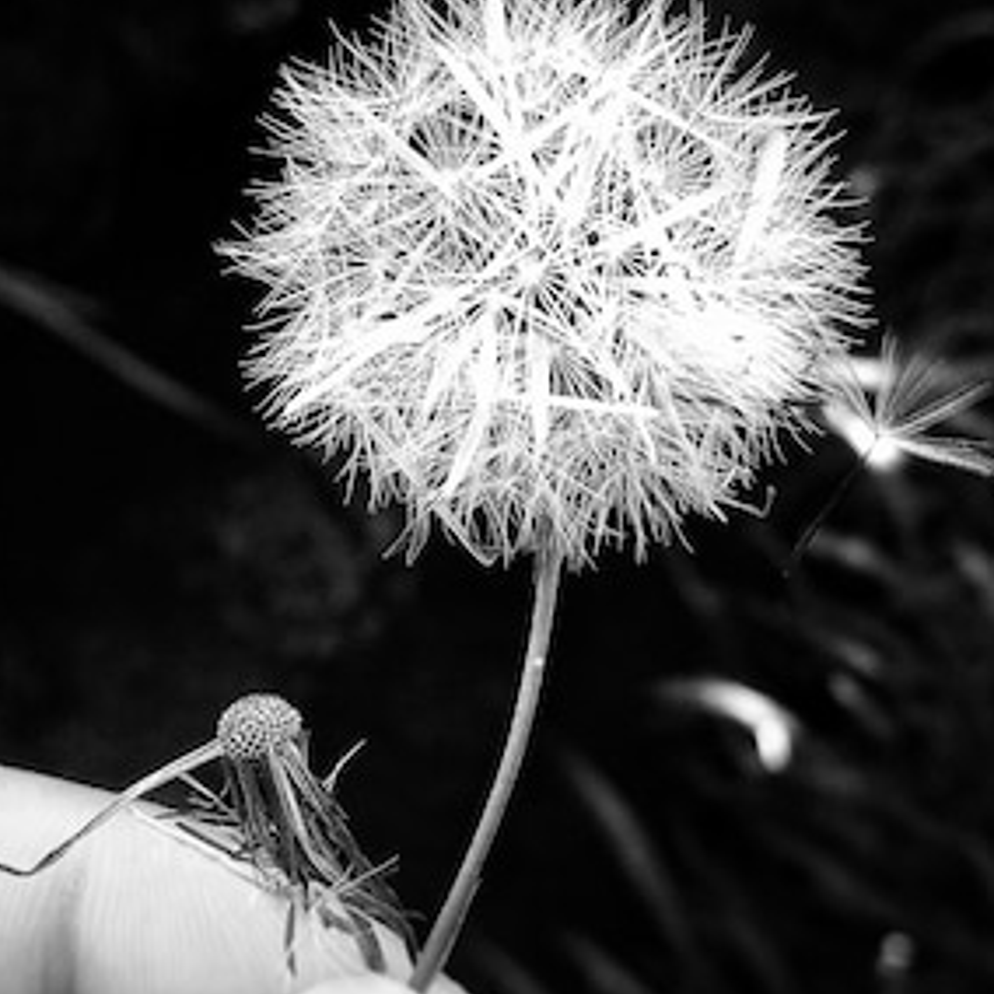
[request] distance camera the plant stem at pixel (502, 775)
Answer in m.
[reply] about 0.118 meters
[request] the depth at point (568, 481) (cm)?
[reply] about 12.3 centimeters
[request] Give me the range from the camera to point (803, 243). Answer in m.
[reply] about 0.129 meters
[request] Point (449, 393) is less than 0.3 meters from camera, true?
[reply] yes
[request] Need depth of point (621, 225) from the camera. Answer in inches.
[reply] about 5.0 inches
